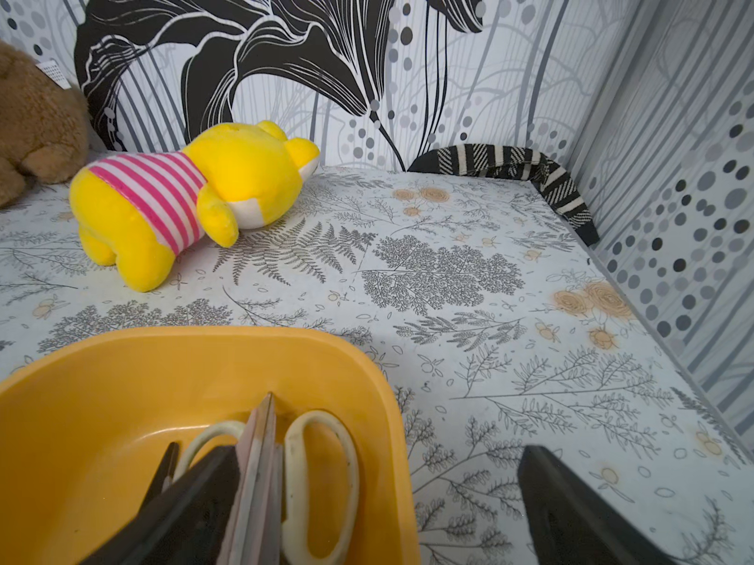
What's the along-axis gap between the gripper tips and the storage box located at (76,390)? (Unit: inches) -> ~1.6 in
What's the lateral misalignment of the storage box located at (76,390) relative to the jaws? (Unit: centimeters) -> left: 13.3 cm
